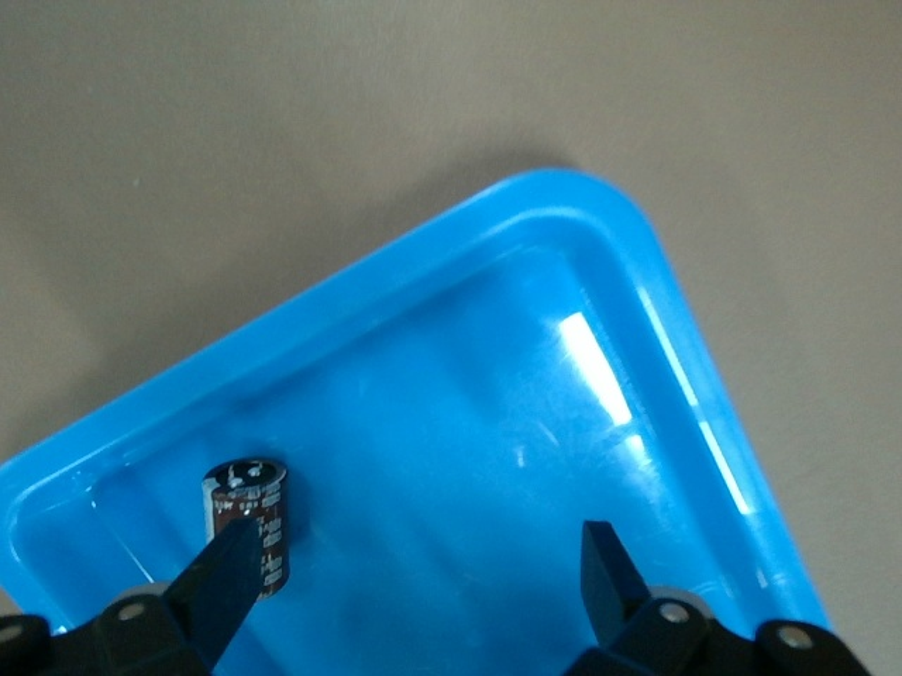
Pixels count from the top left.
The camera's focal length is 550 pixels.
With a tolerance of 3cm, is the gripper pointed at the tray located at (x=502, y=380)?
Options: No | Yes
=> No
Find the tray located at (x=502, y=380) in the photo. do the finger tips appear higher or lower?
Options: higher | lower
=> lower
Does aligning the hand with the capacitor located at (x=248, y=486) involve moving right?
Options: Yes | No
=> No
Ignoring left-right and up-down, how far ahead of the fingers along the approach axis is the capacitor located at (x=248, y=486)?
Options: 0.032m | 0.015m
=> 0.032m
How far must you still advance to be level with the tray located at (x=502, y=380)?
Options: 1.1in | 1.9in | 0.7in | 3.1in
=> 1.9in
